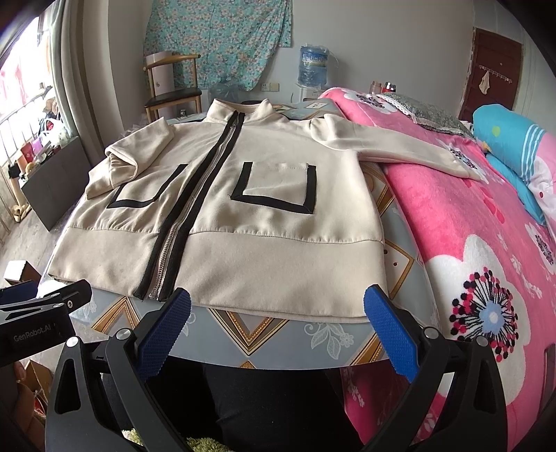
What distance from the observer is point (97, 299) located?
18.9 cm

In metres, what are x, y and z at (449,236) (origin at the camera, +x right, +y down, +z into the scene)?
(0.258, 0.009, 0.238)

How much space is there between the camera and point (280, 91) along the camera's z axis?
176.3 cm

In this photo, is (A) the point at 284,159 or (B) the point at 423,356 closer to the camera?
(B) the point at 423,356

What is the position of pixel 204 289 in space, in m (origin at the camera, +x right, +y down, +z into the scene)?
(-0.072, 0.060, 0.203)

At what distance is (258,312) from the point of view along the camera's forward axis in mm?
198

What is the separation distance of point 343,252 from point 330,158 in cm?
21.1

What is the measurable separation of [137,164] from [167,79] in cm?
173.3

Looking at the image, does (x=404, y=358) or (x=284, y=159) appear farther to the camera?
(x=284, y=159)

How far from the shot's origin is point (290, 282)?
213 mm

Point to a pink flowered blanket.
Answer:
(468, 243)

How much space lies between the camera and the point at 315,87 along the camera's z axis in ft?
5.147

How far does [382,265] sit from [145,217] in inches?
12.24

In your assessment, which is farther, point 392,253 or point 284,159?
point 284,159

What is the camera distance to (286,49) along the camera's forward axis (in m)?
1.434

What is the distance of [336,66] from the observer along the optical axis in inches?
61.12

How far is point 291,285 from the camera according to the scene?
210 millimetres

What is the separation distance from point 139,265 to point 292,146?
0.348 m
